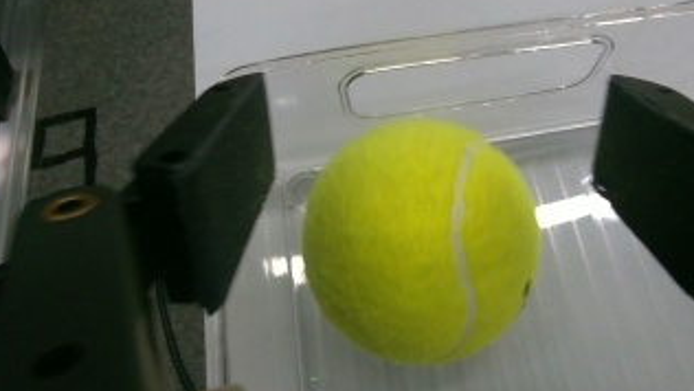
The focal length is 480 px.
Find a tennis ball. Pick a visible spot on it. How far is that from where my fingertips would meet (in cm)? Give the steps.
Where the fingertips would meet: at (425, 126), depth ~ 10.8 cm
Tennis ball: at (422, 231), depth ~ 10.9 cm
Ahead = object depth - fingertip depth = 10.9 - 10.8 = 0.1 cm
Right of the fingertips ~ 0.0 cm
Down from the fingertips ~ 2.4 cm
Distance = sqrt(ahead**2 + right**2 + down**2) = sqrt(0.1**2 + 0.0**2 + 2.4**2) = 2.4 cm
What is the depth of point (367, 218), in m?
0.112
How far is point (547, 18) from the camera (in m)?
0.228
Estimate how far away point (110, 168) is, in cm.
92.0
